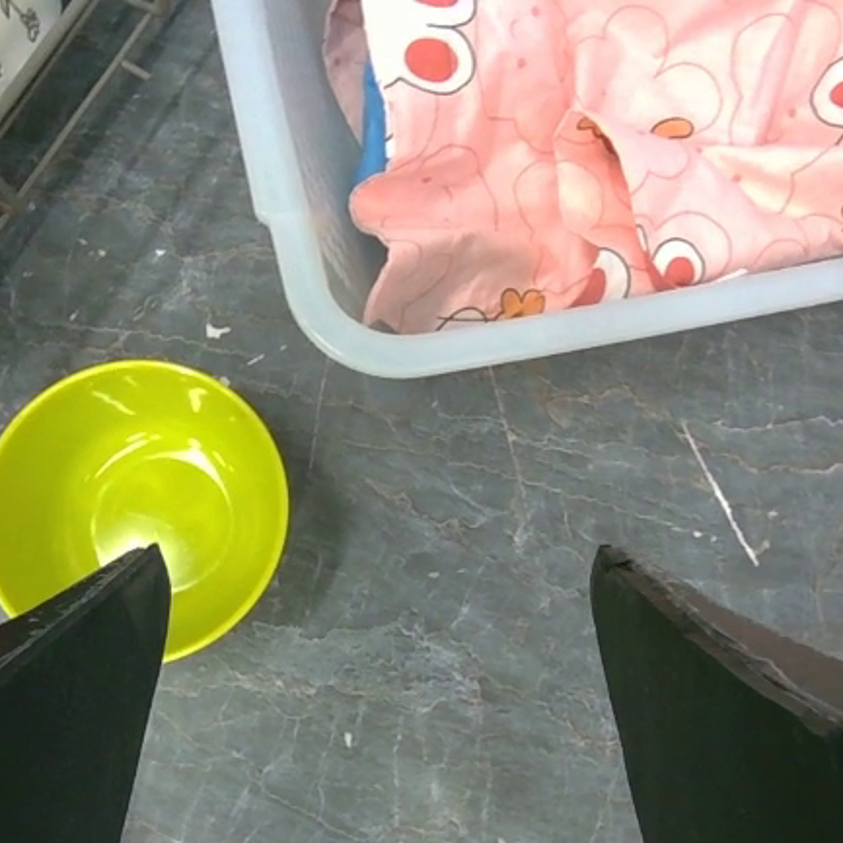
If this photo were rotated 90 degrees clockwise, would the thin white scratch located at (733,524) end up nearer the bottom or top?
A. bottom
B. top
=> A. bottom
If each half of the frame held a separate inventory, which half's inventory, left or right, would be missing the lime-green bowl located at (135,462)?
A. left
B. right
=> B. right
